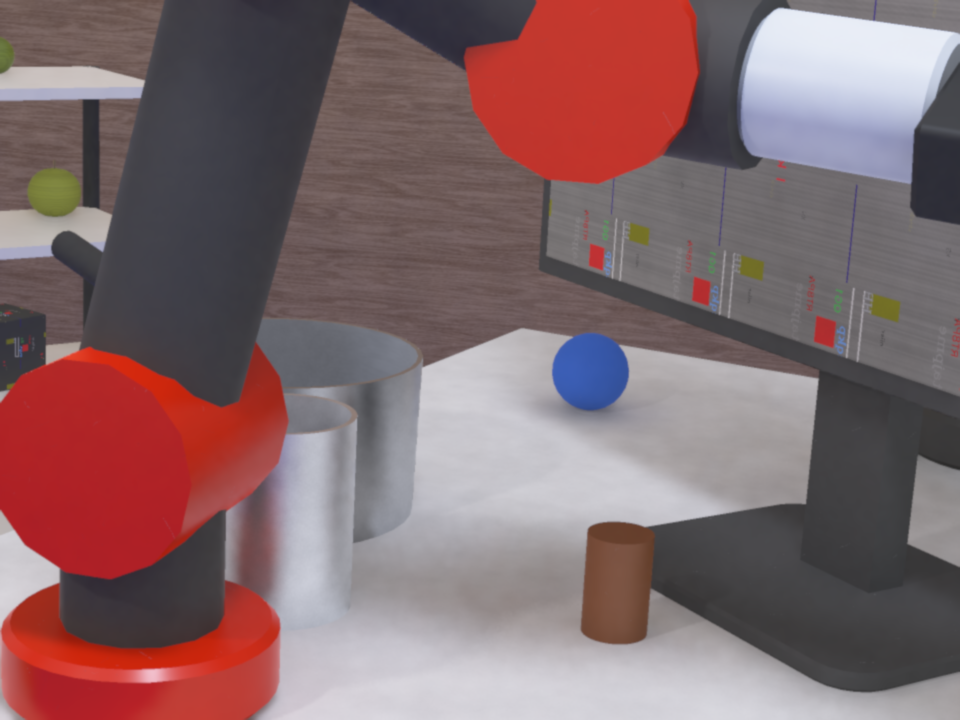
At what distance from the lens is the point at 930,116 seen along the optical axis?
66.0 cm

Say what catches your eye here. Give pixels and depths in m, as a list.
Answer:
- cylinder [617,582]: 0.897 m

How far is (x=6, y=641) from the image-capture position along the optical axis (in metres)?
0.793

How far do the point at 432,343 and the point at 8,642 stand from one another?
2659 mm

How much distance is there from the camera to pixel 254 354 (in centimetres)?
82.3

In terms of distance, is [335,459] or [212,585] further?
[335,459]

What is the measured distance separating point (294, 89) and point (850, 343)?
363 mm

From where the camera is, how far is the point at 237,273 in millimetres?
746

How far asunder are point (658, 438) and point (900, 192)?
0.394 m

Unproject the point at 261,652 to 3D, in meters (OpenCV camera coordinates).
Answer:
(-0.097, 0.130, 0.798)

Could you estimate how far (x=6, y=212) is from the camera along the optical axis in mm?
2170

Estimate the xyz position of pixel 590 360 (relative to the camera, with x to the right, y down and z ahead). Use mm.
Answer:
(80, 0, 1295)

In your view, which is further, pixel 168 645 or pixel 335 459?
pixel 335 459

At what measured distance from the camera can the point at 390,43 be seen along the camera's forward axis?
332.2 centimetres

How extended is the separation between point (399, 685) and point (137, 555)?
0.157 m

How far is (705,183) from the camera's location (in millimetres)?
1037

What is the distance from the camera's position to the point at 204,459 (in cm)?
75.1

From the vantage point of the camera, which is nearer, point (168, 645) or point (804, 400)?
point (168, 645)
